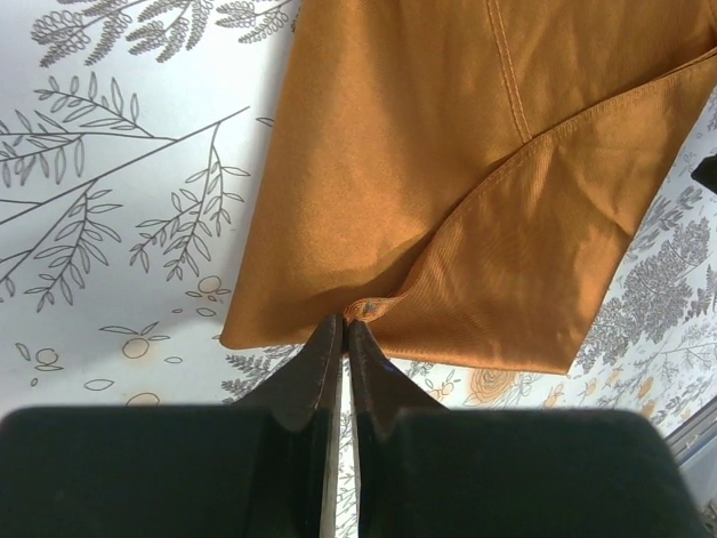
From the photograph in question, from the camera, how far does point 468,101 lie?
0.184 m

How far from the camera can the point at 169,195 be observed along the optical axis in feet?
0.474

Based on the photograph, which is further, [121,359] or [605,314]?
[605,314]

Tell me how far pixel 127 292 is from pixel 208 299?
0.090ft

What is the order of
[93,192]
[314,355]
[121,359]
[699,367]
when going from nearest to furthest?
1. [314,355]
2. [93,192]
3. [121,359]
4. [699,367]

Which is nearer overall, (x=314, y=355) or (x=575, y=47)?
(x=314, y=355)

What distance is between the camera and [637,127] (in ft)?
0.788

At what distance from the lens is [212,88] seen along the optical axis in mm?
140

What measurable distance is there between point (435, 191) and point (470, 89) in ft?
0.143

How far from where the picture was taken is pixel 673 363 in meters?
0.406

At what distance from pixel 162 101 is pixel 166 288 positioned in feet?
0.201

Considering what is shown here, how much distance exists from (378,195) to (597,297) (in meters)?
0.174

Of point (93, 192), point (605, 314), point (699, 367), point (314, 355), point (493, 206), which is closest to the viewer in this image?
point (314, 355)

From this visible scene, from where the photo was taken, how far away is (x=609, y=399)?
36.4 cm

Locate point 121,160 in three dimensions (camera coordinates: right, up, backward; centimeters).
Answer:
(-7.2, 3.3, -13.4)

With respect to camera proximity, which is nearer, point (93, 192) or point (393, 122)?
point (93, 192)

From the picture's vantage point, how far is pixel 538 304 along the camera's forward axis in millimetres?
244

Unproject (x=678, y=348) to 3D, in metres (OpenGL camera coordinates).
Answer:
(0.286, -0.071, -0.400)

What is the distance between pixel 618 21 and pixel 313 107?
0.563 feet

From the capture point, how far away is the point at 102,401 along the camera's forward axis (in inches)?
6.15

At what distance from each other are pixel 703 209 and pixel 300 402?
37.2cm

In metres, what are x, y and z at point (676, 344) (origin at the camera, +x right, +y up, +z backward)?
(0.280, -0.066, -0.394)

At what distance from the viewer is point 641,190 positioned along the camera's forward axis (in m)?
0.257
